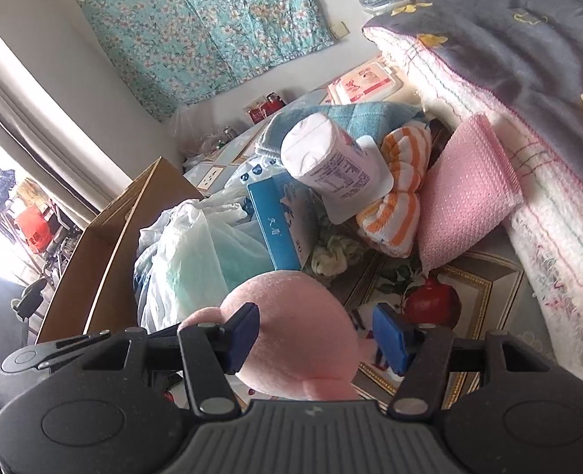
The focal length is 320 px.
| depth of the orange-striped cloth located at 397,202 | 9 inches. |
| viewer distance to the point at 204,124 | 75 inches. |
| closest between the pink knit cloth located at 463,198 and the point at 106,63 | The pink knit cloth located at 463,198. |
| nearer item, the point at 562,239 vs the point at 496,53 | The point at 562,239. |
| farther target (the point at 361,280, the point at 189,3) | The point at 189,3. |
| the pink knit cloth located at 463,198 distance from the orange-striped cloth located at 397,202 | 2 inches. |
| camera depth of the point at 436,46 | 12 inches. |
